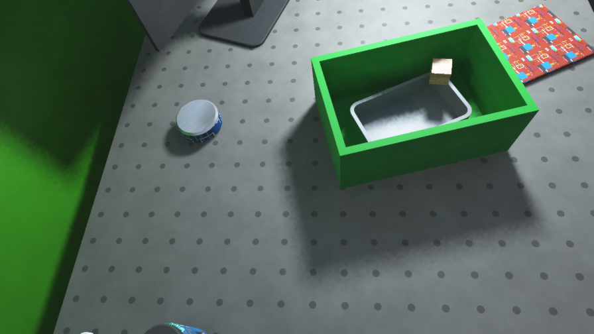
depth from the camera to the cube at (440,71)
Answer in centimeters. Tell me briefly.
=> The cube at (440,71) sits 65.0cm from the camera.
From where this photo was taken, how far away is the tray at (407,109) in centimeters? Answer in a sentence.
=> In camera coordinates, the tray at (407,109) has a depth of 70.7cm.
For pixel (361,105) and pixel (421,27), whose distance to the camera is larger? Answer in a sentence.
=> In this photo, of pixel (361,105) and pixel (421,27), the more distant one is pixel (421,27).
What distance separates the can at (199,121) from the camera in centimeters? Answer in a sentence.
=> Seen from the camera, the can at (199,121) lies at a depth of 71.3cm.
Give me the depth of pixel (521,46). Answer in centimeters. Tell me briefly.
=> Pixel (521,46) lies at roughly 74.1cm from the camera.
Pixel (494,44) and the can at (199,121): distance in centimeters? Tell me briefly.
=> Between pixel (494,44) and the can at (199,121), the distance is 53.3cm.
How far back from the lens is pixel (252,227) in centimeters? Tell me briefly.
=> In camera coordinates, pixel (252,227) has a depth of 63.9cm.
